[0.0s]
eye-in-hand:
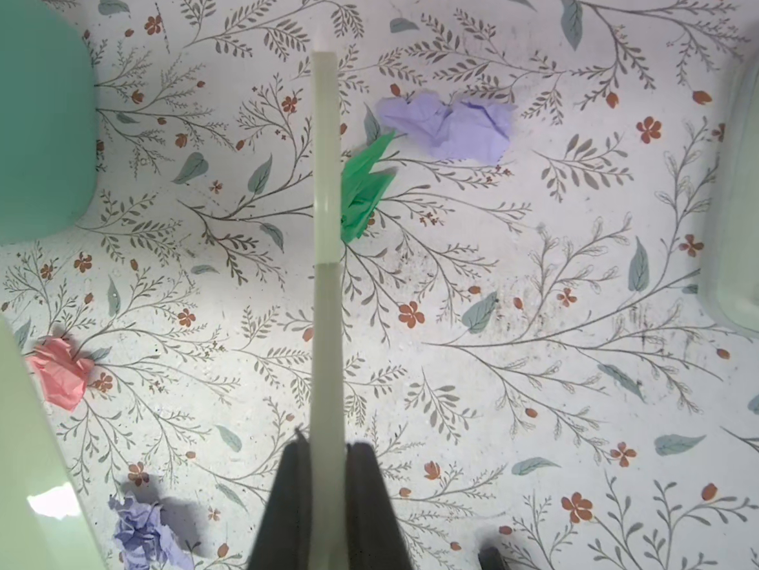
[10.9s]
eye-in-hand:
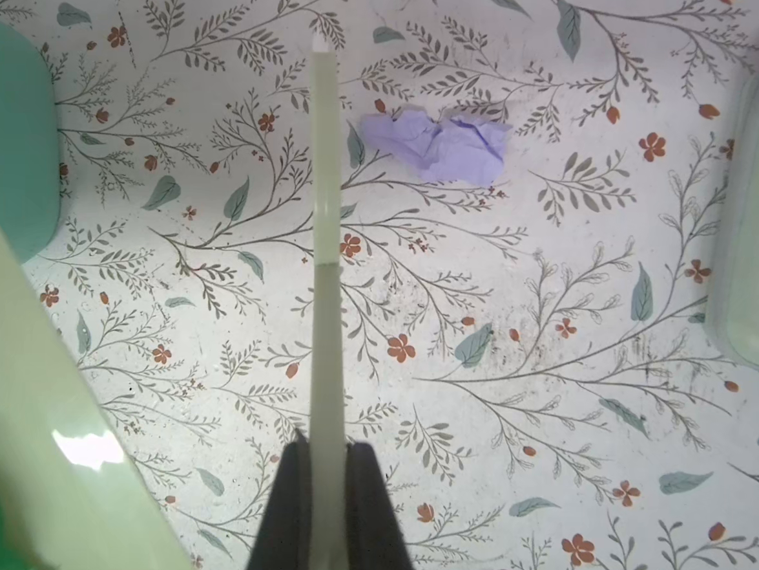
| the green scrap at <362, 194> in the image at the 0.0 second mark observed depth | 32.7 cm |
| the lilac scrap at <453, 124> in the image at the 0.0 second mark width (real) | 4.1 cm |
